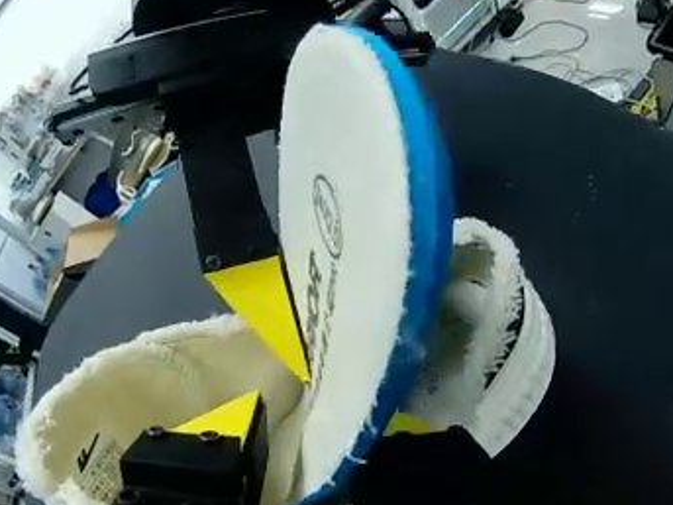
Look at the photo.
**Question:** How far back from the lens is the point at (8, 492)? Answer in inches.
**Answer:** Roughly 77.7 in.

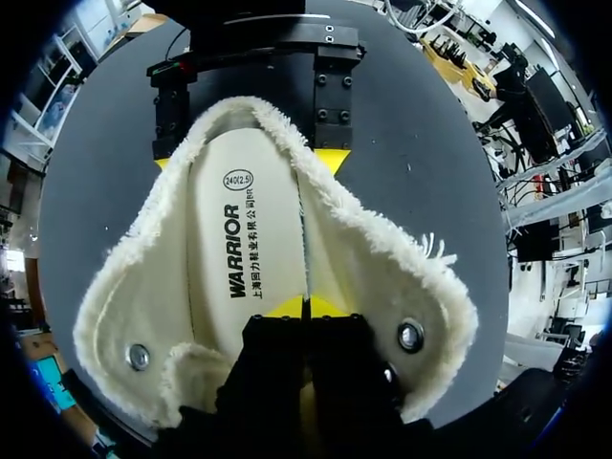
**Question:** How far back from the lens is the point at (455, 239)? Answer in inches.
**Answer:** Roughly 5.6 in.

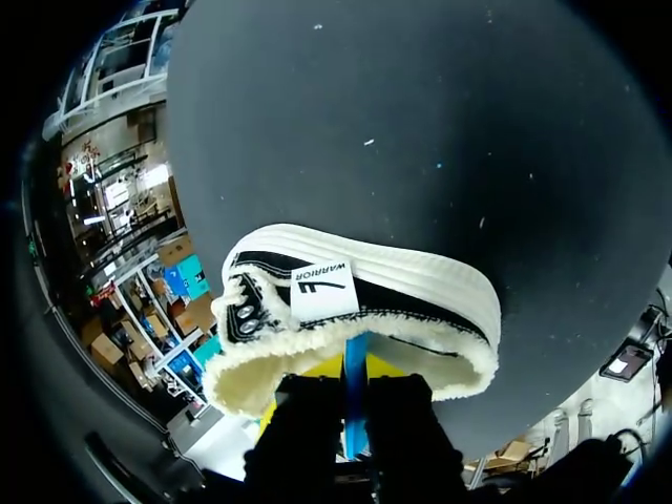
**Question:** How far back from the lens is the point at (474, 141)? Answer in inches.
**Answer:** Roughly 3.1 in.

